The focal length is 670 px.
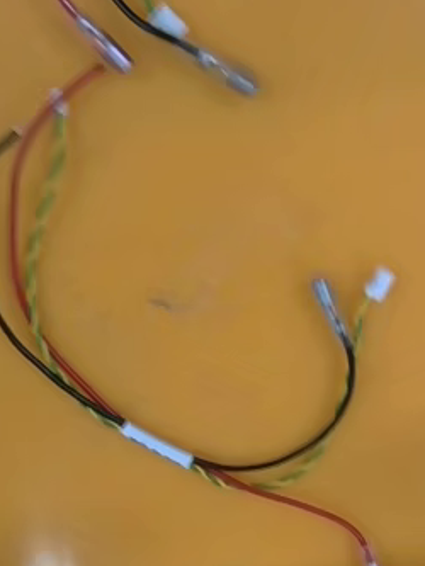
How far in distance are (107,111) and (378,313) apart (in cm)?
9.4

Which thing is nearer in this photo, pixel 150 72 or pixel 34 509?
pixel 150 72

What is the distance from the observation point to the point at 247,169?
185mm

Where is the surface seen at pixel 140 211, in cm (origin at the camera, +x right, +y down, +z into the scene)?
(-2.0, -1.9, 18.8)

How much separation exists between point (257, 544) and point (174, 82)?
0.470 feet

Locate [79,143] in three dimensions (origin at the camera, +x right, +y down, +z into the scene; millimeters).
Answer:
(-36, -37, 184)

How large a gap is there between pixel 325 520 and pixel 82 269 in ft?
0.361

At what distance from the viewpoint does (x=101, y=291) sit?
19.4 cm

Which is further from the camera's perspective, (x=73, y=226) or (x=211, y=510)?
(x=211, y=510)

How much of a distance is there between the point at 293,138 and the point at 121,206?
5.0 cm

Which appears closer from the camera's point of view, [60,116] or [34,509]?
[60,116]

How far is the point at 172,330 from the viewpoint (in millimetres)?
196

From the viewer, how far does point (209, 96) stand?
7.13 inches

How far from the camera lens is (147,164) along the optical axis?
0.185 m

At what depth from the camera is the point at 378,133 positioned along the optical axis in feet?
0.600

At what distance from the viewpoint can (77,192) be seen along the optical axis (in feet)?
0.615

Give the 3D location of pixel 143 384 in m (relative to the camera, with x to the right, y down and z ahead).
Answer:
(-0.020, 0.031, 0.200)

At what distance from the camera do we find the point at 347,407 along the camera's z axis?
0.659 feet

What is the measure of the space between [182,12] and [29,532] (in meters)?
0.162

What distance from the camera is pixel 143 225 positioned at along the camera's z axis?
0.620ft
